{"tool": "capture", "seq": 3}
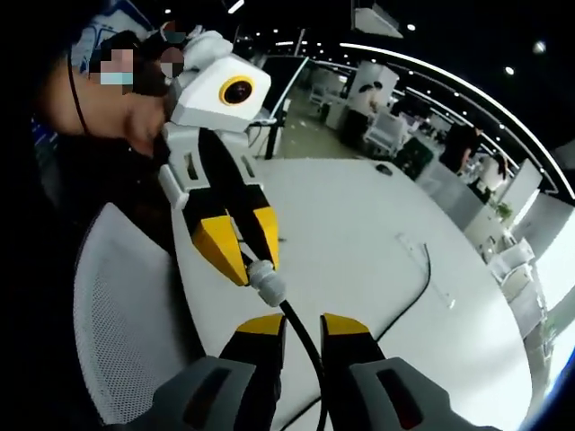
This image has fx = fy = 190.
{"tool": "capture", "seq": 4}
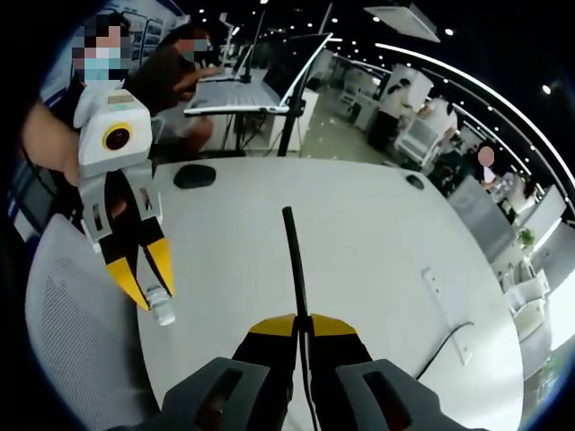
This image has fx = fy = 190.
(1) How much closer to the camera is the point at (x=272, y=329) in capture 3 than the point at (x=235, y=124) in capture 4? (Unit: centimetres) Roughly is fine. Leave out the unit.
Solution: 147
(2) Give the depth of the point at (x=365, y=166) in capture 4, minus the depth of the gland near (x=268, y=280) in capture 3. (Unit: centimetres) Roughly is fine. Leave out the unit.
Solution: 55
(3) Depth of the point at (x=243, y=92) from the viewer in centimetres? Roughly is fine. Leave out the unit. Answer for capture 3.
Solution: 11
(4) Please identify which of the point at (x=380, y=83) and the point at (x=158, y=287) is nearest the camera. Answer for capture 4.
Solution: point at (x=158, y=287)
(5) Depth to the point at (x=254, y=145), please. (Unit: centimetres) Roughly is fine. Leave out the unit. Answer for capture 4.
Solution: 192
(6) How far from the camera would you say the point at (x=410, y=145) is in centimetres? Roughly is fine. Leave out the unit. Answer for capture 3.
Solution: 206
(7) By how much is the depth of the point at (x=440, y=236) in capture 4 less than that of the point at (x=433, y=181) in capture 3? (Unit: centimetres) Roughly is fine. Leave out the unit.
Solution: 39
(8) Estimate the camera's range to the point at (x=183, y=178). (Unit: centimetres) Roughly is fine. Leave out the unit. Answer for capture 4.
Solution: 35
